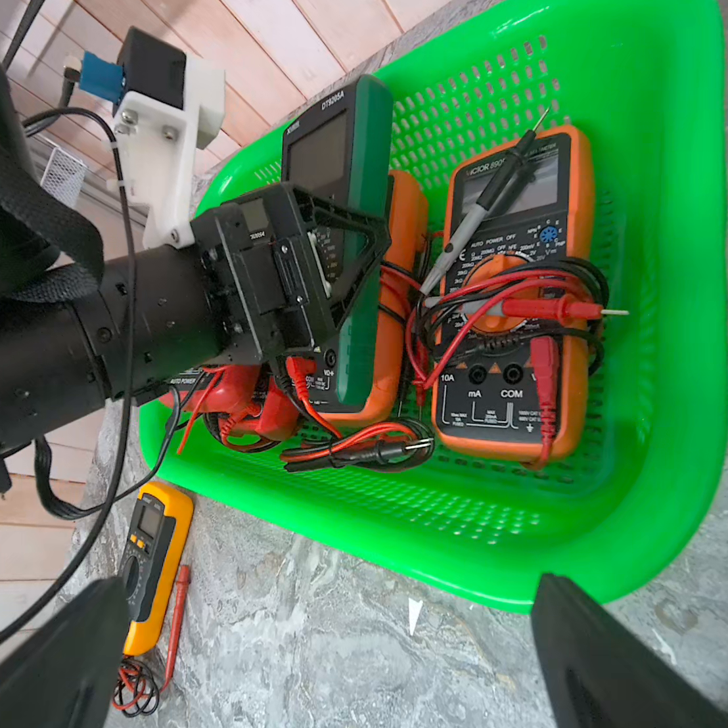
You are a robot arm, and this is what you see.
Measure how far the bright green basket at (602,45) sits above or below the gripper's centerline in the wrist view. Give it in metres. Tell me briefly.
Looks like 0.118 m up.
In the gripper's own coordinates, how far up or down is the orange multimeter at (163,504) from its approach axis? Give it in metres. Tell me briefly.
It's 0.234 m down in the gripper's frame.
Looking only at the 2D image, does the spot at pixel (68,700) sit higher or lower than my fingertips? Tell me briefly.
The spot at pixel (68,700) is lower in the 2D image.
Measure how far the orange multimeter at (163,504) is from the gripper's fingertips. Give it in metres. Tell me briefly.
0.393 m, roughly.
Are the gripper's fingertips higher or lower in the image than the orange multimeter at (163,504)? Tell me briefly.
In the image, the gripper's fingertips appear lower than the orange multimeter at (163,504).
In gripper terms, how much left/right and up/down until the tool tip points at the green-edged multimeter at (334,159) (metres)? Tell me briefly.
Shift 0.002 m to the left and 0.067 m up.
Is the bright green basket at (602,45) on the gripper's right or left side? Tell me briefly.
Going by the photo, right.
